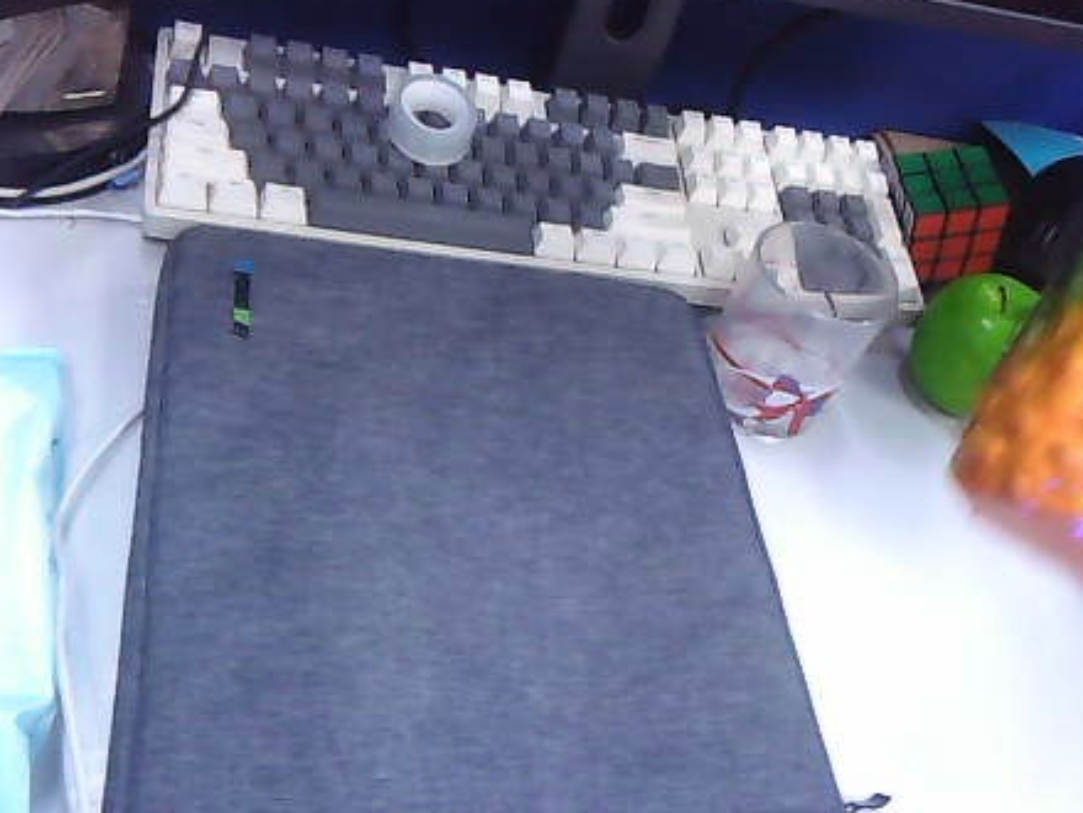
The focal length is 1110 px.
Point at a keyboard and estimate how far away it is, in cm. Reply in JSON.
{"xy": [574, 181], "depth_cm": 62.5}
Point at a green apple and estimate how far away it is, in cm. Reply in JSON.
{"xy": [968, 326], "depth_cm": 63.5}
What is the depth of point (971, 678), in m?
0.55
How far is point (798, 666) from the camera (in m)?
0.49
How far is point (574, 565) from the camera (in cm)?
49.0
